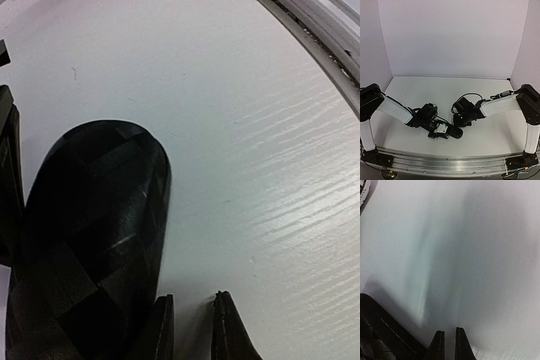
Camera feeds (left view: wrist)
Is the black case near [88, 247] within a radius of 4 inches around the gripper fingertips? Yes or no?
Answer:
Yes
